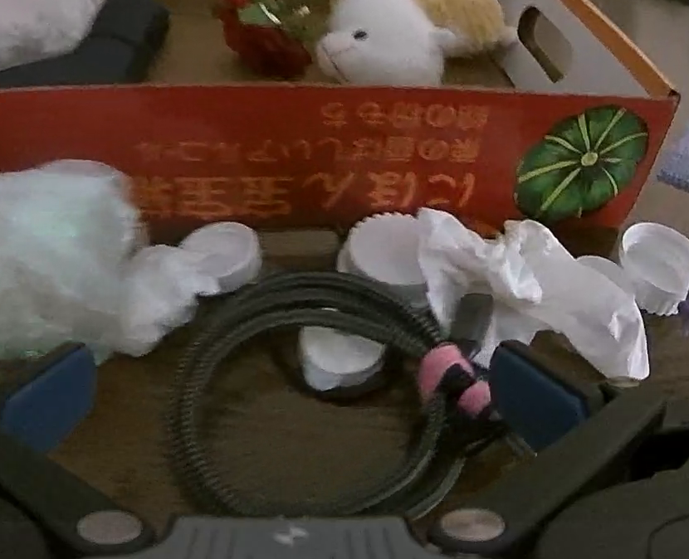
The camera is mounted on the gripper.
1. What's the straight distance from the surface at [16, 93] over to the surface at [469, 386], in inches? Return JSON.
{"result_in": 6.7}
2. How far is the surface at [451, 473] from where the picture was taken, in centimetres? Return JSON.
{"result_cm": 17.5}
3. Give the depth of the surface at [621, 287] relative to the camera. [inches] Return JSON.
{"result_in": 9.1}
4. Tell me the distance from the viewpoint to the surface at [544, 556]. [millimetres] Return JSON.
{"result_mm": 57}
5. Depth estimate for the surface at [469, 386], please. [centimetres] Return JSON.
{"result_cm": 18.0}
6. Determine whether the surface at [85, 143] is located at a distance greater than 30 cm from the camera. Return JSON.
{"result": false}
